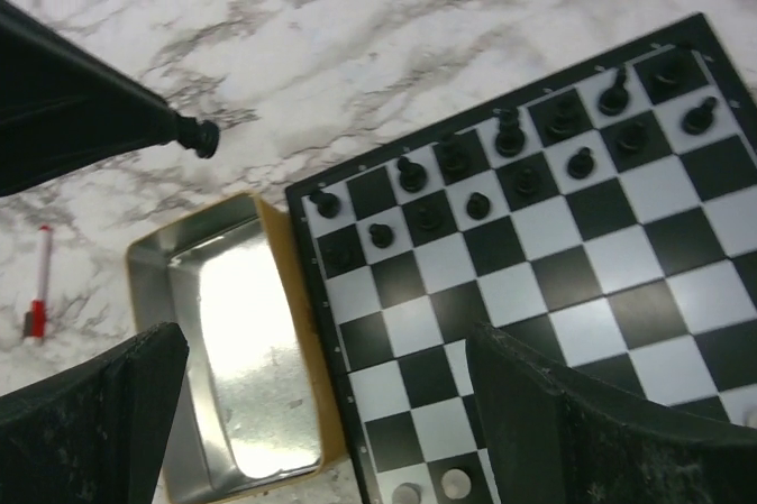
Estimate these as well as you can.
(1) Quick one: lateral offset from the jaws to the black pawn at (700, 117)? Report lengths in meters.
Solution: 0.205 m to the right.
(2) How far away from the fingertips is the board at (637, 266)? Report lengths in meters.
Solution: 0.210 m.
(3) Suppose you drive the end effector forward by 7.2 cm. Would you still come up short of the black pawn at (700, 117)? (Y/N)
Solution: Y.
